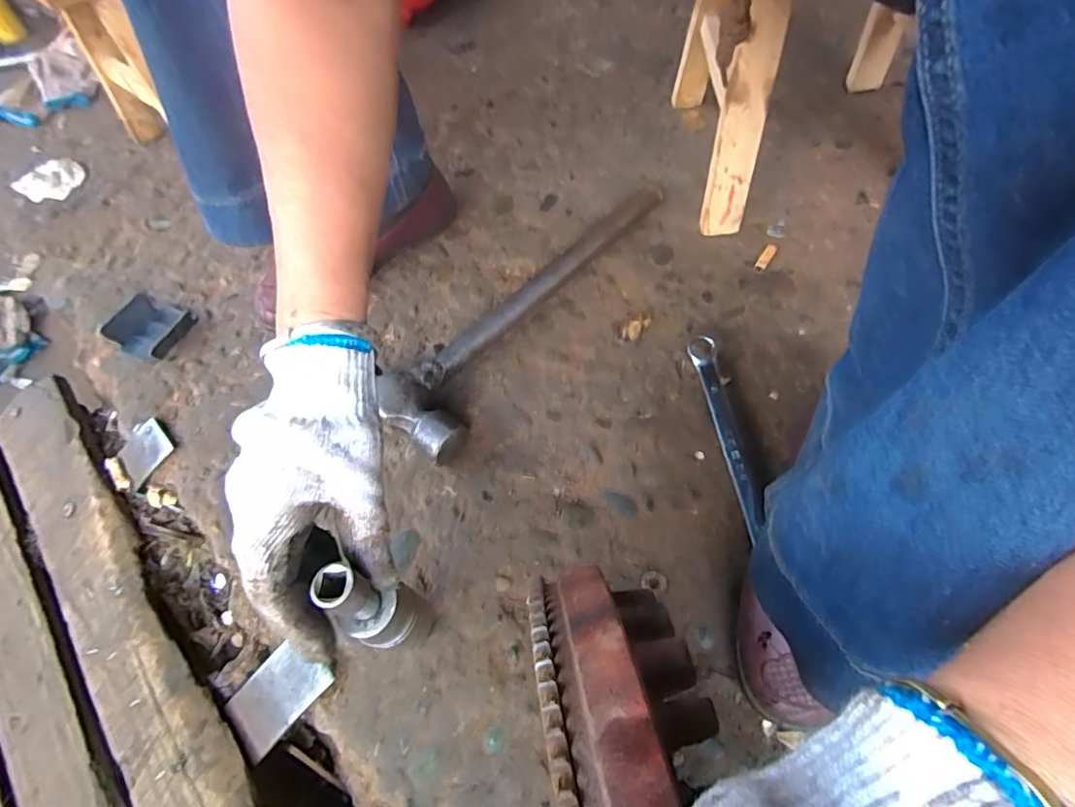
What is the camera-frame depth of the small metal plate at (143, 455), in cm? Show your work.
Opposite edges: (166, 429), (126, 476)
Real size parallel to the image plane ≈ 5.6 cm
Size in pixels = √((166 − 126)² + (476 − 429)²) = 62 px
Focal length ≈ 560 px
Depth = focal length × real size ÷ size in pixels = 560 × 5.6 ÷ 62 = 50.6 cm
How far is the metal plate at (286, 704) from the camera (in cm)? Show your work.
Opposite edges: (328, 669), (247, 756)
Real size parallel to the image plane ≈ 8.1 cm
Size in pixels = √((328 − 247)² + (756 − 669)²) = 119 px
Depth = focal length × real size ÷ size in pixels = 560 × 8.1 ÷ 119 = 38.1 cm
